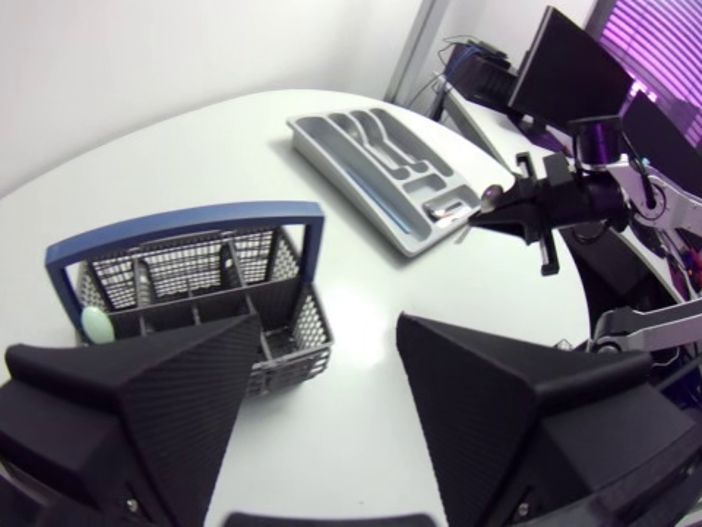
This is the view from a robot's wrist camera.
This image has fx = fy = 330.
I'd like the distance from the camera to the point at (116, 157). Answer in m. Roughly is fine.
The camera is 0.48 m from the point at (116, 157).
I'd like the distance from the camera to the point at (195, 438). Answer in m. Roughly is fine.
The camera is 0.06 m from the point at (195, 438).
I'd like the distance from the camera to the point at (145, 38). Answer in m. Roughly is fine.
The camera is 0.42 m from the point at (145, 38).
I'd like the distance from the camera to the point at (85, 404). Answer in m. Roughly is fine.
The camera is 0.04 m from the point at (85, 404).
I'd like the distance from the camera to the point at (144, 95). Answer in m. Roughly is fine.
The camera is 0.51 m from the point at (144, 95).
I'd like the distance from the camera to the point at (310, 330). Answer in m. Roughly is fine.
The camera is 0.33 m from the point at (310, 330).
